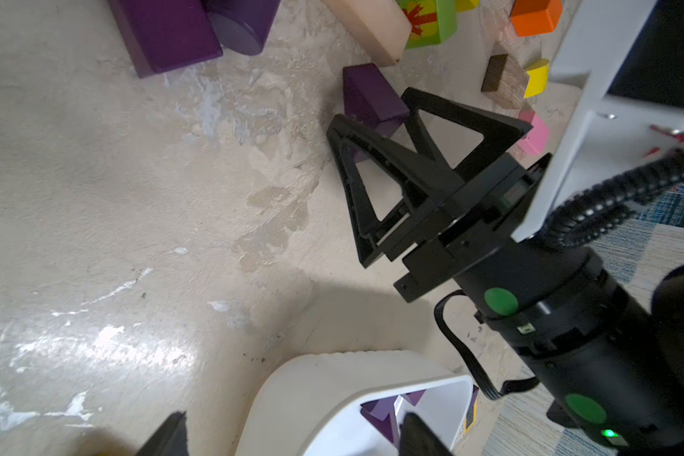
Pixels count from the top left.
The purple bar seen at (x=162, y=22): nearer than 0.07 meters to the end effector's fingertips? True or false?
false
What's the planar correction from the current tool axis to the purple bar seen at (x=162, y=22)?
0.048 meters left, 0.103 meters up
